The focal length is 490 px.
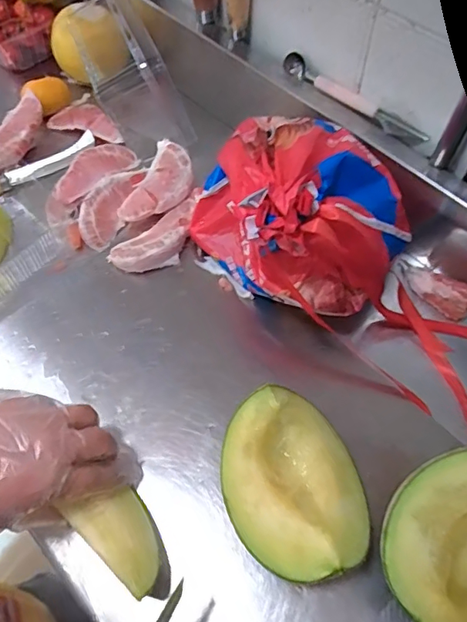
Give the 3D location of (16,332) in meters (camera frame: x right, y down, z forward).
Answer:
(-0.208, 0.021, 0.474)

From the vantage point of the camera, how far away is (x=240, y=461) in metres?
0.366

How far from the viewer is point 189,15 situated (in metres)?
0.554

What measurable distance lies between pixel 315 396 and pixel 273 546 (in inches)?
5.68

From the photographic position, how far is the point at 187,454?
41.1 cm

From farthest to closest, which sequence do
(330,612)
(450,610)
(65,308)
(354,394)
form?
(65,308)
(354,394)
(330,612)
(450,610)

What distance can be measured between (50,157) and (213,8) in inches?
9.62

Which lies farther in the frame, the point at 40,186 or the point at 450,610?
the point at 40,186

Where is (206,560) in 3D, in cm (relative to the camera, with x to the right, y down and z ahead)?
(-2.1, 19.2, 38.0)

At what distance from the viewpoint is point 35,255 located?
50.9 cm

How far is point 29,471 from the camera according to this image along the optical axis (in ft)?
1.008

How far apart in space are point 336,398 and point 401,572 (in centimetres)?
15.5

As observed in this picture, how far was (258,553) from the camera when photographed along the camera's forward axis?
1.123 feet

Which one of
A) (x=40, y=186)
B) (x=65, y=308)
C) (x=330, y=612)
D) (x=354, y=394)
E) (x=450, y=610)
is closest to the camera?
(x=450, y=610)

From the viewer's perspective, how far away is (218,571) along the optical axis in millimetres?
375

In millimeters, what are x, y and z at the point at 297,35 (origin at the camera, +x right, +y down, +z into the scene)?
(63, -268, 482)

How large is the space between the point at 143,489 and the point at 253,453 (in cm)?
10.4

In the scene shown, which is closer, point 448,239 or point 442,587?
point 442,587

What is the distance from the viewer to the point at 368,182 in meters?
0.412

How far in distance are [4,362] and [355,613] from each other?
360mm

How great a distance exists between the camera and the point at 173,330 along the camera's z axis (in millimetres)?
468

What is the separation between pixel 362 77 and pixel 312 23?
0.070 metres

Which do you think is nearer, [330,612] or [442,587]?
[442,587]
